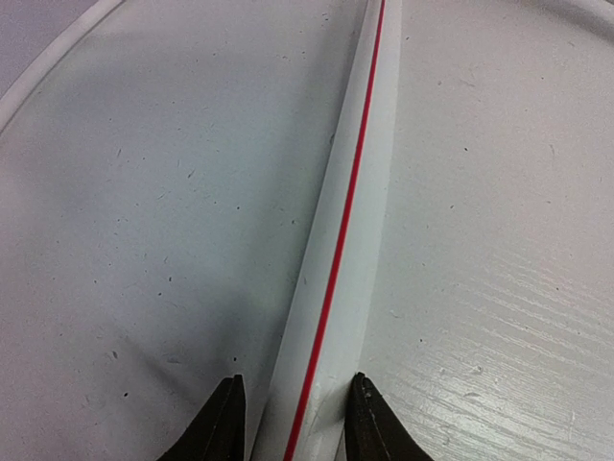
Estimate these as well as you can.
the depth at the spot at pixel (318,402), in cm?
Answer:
Approximately 9.6 centimetres.
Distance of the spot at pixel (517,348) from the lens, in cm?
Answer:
Approximately 9.5 centimetres.
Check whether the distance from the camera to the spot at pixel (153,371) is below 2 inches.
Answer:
Nope.
